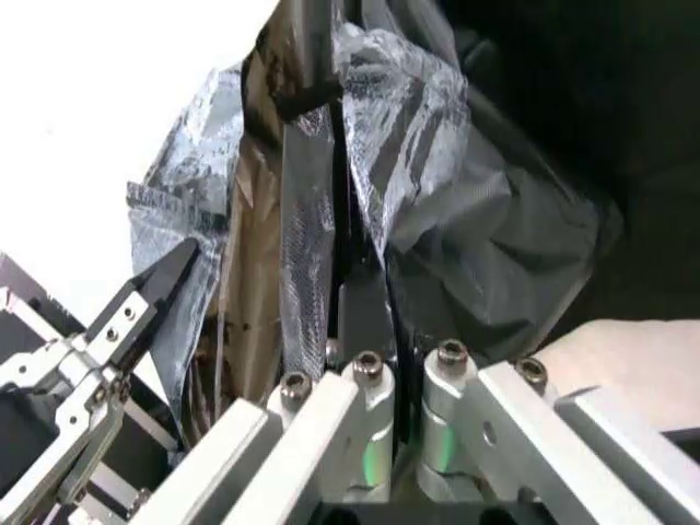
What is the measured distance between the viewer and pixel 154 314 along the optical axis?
17.1 centimetres

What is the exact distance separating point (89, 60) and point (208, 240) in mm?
332

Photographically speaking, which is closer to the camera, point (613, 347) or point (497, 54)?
point (497, 54)

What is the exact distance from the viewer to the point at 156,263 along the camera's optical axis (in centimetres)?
18.6

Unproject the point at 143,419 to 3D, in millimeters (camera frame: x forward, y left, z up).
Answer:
(1126, 646, -368)

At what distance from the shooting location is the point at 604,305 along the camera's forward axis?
30.9 cm

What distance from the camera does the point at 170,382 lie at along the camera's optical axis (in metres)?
0.174

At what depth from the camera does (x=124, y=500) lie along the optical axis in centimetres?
104.2

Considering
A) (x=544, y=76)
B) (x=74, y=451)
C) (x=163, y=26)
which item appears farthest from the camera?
(x=163, y=26)

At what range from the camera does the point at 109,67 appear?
0.388m

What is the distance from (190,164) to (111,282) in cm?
51.8

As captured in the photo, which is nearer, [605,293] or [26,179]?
[605,293]

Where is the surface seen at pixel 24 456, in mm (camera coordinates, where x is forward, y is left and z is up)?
(137, 124, -56)

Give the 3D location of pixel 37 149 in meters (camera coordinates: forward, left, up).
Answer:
(0.494, 0.432, 0.121)

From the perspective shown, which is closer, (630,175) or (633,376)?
(630,175)

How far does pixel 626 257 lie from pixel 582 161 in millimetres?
76

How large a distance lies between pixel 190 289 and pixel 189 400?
4.2 cm

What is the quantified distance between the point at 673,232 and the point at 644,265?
0.093 feet

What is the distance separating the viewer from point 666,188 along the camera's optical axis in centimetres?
23.6

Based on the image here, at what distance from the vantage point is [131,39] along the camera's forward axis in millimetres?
364

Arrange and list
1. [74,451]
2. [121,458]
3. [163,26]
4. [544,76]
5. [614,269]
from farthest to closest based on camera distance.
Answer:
[121,458] → [163,26] → [614,269] → [544,76] → [74,451]

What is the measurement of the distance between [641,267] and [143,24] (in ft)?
1.548

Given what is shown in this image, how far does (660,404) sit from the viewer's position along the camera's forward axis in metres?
0.378
